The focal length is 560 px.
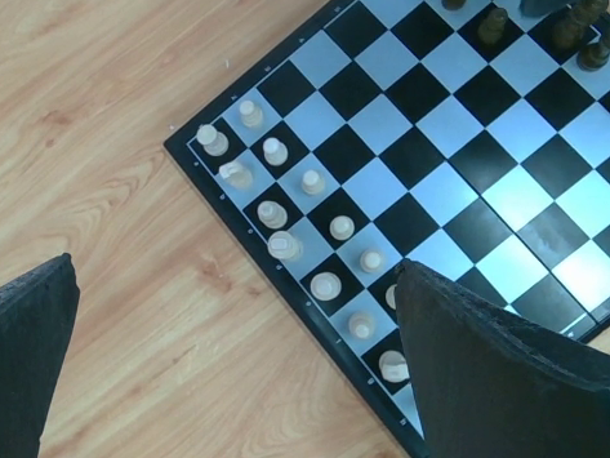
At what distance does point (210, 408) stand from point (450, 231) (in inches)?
8.09

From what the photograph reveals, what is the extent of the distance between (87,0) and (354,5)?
0.716ft

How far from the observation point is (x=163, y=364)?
402 mm

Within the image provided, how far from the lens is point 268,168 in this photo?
0.391 metres

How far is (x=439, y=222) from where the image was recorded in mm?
378

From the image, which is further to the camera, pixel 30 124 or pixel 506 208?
pixel 30 124

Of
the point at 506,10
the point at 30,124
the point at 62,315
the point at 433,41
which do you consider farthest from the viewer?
the point at 30,124

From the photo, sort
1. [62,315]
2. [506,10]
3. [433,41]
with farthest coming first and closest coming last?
[433,41] → [506,10] → [62,315]

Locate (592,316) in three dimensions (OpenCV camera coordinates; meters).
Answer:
(0.175, 0.053, 0.367)

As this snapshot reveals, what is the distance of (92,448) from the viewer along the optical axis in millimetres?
402

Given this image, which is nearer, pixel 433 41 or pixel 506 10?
pixel 506 10

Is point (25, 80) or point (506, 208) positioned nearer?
point (506, 208)

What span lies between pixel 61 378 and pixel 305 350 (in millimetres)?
186

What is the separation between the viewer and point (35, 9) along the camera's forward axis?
17.18 inches

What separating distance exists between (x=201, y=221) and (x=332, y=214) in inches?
3.85

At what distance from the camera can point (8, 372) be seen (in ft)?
0.325

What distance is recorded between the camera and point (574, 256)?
0.370 metres

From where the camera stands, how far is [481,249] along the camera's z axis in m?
0.375

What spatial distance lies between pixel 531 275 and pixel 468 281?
0.126 feet

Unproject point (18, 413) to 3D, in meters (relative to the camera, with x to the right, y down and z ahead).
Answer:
(-0.056, 0.036, 0.105)

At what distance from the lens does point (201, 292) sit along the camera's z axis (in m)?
0.405

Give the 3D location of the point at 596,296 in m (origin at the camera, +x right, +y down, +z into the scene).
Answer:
(0.178, 0.041, 0.367)

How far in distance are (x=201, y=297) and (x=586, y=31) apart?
31.5 cm
